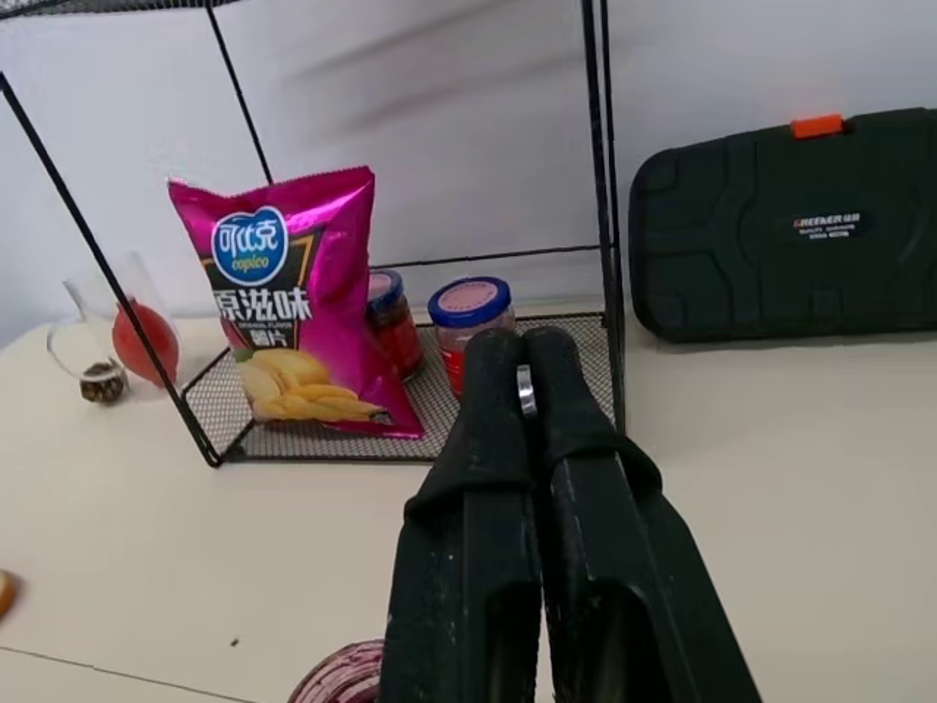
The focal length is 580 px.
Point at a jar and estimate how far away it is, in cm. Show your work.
Pixel: (391, 325)
Edge pixels: (376, 272), (408, 378)
Size in pixels = √((408 − 376)² + (378 − 272)²) = 111 px
Actual size ≈ 9.3 cm
Depth = focal length × actual size ÷ size in pixels = 580 × 9.3 ÷ 111 = 48.6 cm
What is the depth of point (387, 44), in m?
0.49
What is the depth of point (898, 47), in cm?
39.5
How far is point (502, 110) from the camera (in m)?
0.49
